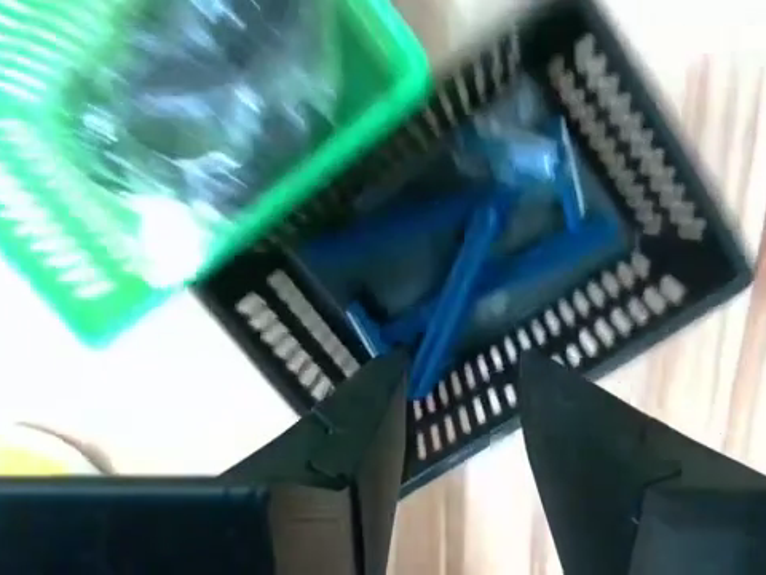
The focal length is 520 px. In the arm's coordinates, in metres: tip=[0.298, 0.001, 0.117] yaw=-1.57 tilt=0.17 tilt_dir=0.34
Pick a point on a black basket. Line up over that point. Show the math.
Black basket: pixel (629, 296)
Where the gripper would land: (457, 288)
Error right in the image ≈ 0.062 m
Error up in the image ≈ 0.003 m
Image right, in the arm's axes = (cos(yaw), sin(yaw)) = (cos(-1.57), sin(-1.57)) = (0.001, -1.000)
Image up, in the arm's axes = (-sin(yaw), cos(yaw)) = (1.000, 0.001)
Move = error right × image right + error up × image up = 0.062 × (0.001, -1.000) + 0.003 × (1.000, 0.001) = (0.003, -0.062) m
Target = tip + move = (0.298, 0.001) + (0.003, -0.062) = (0.301, -0.061) m
Length of the move = √(0.003² + (-0.062)²) = 0.062 m
Lined up to begin with (within 0.02 m)? 0.062 ≥ 0.02, so no
